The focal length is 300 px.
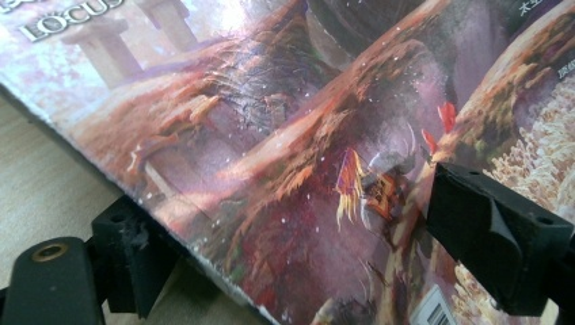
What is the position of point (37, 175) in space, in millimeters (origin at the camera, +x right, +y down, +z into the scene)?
(-80, 4, 93)

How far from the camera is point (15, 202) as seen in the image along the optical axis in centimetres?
8.8

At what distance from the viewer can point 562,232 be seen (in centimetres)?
6.1

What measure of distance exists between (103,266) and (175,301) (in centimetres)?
3.4

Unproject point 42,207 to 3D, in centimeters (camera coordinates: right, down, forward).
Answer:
(-7.5, 1.4, 8.9)

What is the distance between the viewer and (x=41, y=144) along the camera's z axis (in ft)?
0.322

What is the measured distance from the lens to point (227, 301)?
94 mm

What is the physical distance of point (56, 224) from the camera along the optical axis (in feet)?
0.290

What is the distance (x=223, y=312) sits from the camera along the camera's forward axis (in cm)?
9.2

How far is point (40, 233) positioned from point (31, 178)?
0.019m

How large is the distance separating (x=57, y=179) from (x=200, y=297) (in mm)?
60

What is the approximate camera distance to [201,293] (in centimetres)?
9.3

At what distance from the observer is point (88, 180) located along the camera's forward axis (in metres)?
0.097

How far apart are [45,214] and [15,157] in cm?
2.3

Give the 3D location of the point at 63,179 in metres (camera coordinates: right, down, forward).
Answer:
(-0.073, 0.005, 0.095)

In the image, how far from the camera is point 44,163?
96 millimetres
